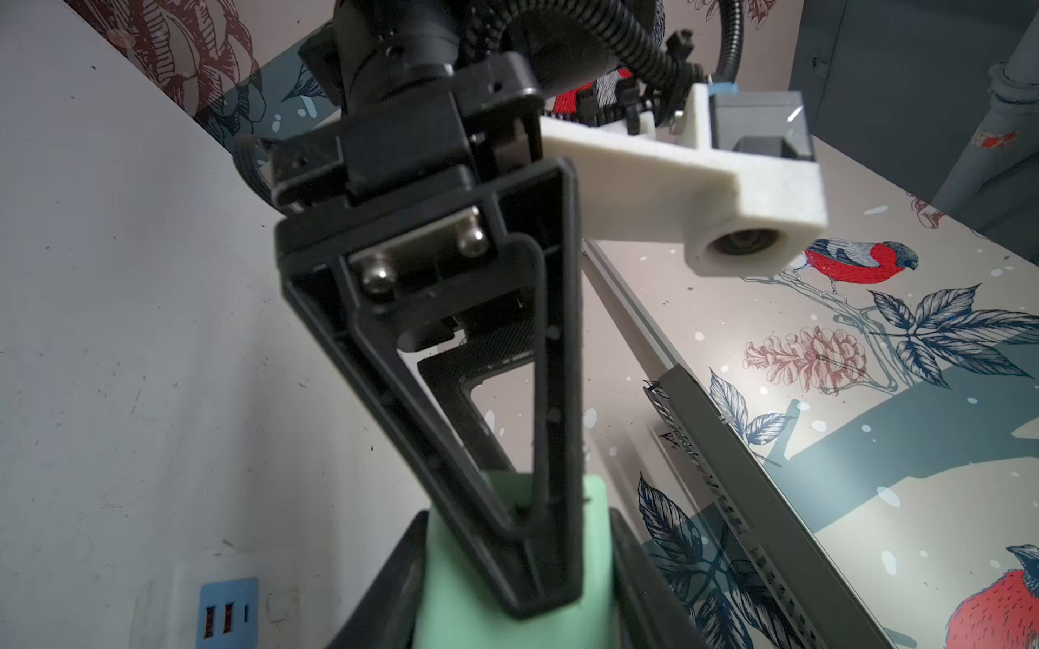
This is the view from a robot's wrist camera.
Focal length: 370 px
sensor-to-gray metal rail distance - 345 mm
